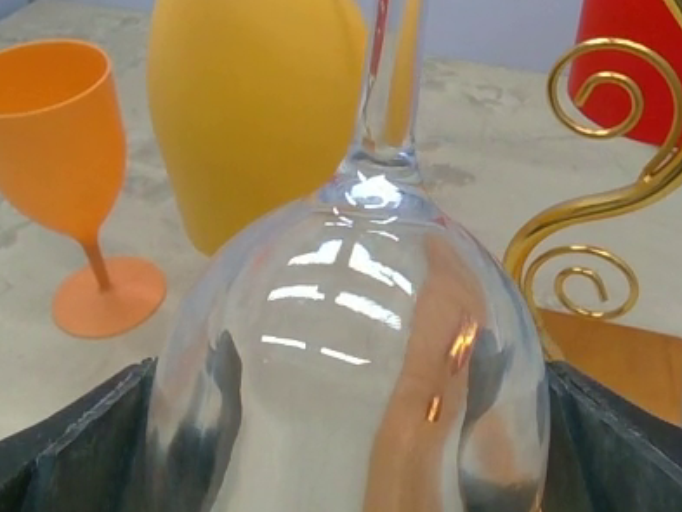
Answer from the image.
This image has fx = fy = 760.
1. Say the depth of the surface at column 290, row 462. In centimetres, please. Number only.
10.2
2. quick check: the surface at column 101, row 341 or the surface at column 302, row 474 closer to cam?
surface at column 302, row 474
3. Range to the surface at column 530, row 424, in centimetres? Number only.
11.3
4. Range to the surface at column 63, row 181, in centimetres? Number only.
40.0
